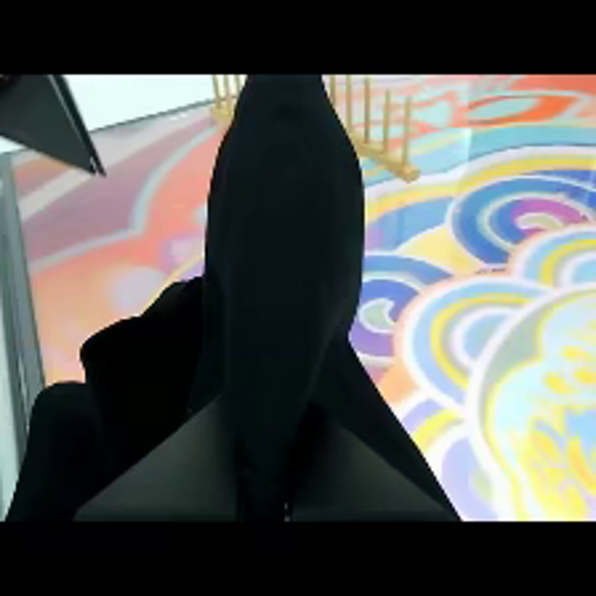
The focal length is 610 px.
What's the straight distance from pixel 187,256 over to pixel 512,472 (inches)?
approximately 16.4 inches
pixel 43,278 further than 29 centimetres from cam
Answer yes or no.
yes
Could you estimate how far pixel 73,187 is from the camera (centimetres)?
approximately 86.6 centimetres
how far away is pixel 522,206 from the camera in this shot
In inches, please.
approximately 27.8 inches
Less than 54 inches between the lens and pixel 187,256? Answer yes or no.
yes
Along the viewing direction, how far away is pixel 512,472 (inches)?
approximately 18.0 inches
